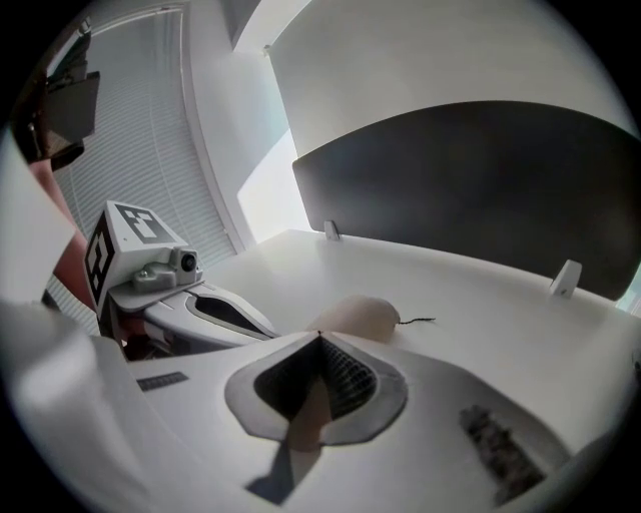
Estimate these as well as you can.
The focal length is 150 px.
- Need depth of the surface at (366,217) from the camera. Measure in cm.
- 33.4 centimetres
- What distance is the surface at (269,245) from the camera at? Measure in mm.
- 577 millimetres
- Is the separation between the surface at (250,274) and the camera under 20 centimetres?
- No
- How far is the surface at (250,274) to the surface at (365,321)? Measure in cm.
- 37.1 centimetres
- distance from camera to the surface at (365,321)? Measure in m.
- 0.130 metres
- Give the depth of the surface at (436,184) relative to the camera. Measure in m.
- 0.191 metres
